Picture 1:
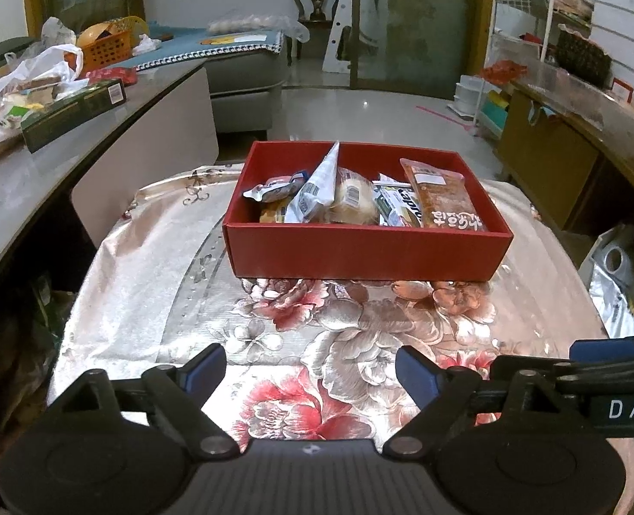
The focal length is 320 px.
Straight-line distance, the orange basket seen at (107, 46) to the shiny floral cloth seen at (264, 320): 115.3 cm.
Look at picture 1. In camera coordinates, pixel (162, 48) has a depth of 89.4 cm.
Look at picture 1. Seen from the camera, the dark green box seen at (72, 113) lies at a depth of 35.9 cm.
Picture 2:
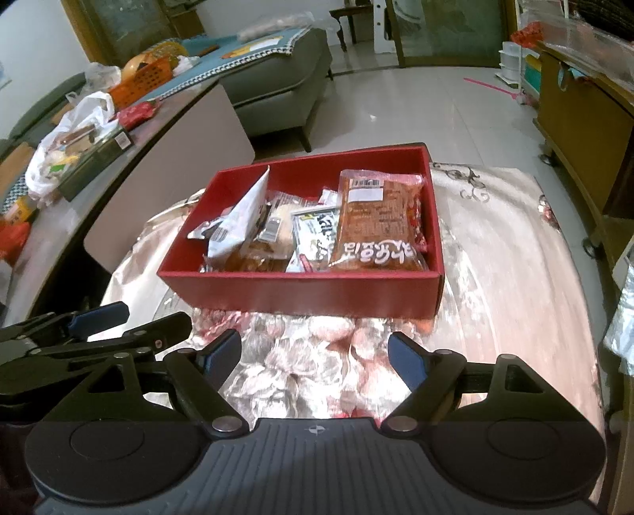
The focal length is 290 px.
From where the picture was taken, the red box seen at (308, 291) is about 25.4 cm away.
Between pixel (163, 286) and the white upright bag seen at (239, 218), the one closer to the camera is the white upright bag seen at (239, 218).
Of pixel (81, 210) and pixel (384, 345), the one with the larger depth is pixel (81, 210).
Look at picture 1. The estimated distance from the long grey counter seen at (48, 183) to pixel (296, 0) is 295.9 cm.
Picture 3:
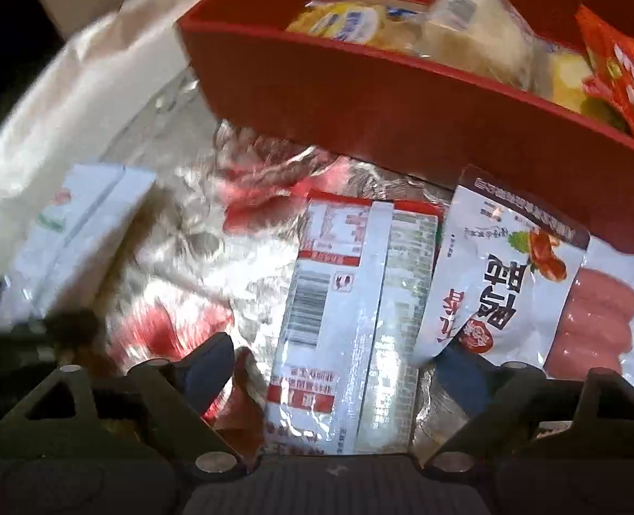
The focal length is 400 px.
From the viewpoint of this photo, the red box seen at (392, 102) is 15.2 cm away.
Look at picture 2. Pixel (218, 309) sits 32.8 cm from the camera.
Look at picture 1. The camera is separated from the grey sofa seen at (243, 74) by 80.6 cm.
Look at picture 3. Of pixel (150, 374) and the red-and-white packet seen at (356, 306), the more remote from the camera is the red-and-white packet seen at (356, 306).
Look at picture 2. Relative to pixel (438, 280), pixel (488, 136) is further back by 62.1 cm.
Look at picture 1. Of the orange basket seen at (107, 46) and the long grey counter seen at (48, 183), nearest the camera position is the long grey counter.
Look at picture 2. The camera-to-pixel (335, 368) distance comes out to 25.8 cm.
